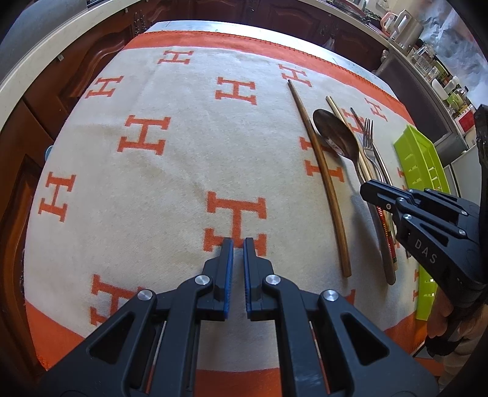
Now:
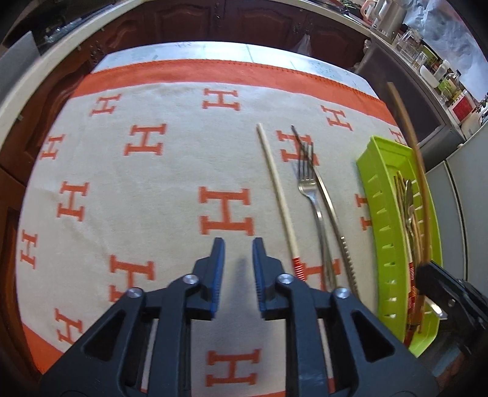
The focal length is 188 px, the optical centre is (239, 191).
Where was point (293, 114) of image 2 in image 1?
[348, 99]
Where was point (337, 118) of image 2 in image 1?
[376, 109]
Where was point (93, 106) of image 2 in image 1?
[159, 56]
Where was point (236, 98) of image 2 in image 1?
[306, 77]
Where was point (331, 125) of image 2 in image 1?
[373, 113]
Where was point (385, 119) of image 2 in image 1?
[407, 119]
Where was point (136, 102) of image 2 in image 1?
[214, 59]
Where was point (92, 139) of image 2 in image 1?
[167, 81]
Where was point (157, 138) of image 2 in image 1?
[248, 91]
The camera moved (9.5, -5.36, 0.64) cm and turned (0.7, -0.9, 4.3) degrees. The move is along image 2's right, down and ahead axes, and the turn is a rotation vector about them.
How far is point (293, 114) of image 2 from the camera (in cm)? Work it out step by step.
In image 1: (348, 99)
Lens distortion: too large to triangulate
Estimated depth ≈ 22.8 cm
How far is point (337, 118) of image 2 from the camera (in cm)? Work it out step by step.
In image 1: (376, 109)
Lens distortion: too large to triangulate
Estimated depth ≈ 24.3 cm
